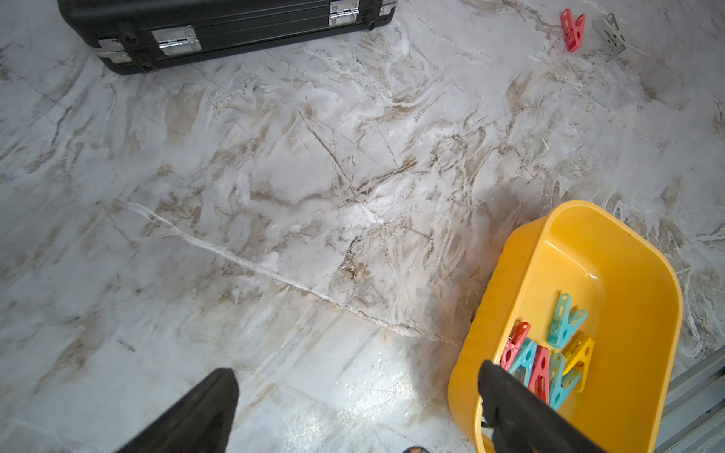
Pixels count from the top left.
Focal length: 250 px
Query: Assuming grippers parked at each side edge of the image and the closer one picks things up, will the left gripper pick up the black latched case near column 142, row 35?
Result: Yes.
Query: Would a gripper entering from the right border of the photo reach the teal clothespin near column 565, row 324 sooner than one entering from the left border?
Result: Yes.
